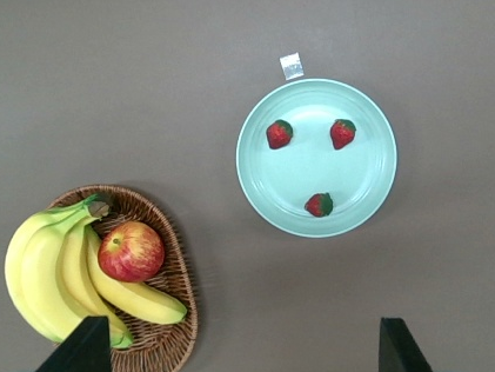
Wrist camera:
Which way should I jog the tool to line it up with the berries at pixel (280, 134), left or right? right
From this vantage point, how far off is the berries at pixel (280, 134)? 565mm
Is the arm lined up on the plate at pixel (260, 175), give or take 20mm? yes
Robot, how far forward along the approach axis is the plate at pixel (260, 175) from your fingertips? 423mm
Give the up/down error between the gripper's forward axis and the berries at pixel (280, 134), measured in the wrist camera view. up: 51mm
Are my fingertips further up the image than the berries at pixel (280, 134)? no
